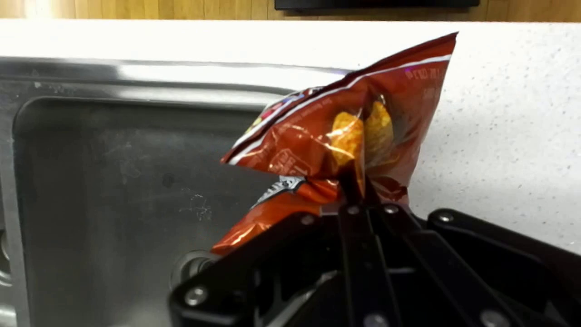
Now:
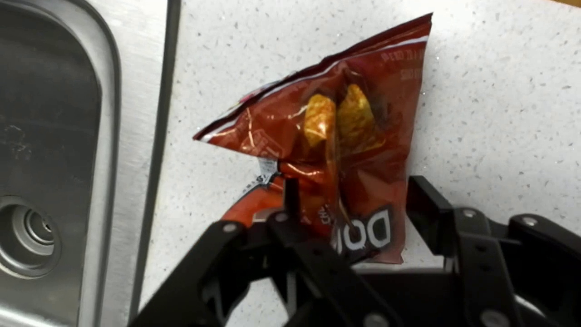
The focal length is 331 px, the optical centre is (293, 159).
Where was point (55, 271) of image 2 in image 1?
hidden
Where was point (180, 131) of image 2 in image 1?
hidden
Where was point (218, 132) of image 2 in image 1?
moved
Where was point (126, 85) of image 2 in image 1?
hidden
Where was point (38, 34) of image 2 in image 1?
[215, 124]
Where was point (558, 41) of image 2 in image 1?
out of view
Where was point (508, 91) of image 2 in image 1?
out of view
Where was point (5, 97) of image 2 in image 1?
[191, 174]
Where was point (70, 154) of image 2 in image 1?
[242, 209]
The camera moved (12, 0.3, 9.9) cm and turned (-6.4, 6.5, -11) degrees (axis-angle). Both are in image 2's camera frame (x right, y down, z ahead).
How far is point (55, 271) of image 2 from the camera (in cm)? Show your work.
Same point in image 1: hidden, so can't triangulate
Estimated depth ≈ 43.4 cm
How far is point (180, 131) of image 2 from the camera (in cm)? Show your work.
Same point in image 1: hidden, so can't triangulate
Estimated depth ≈ 22.4 cm
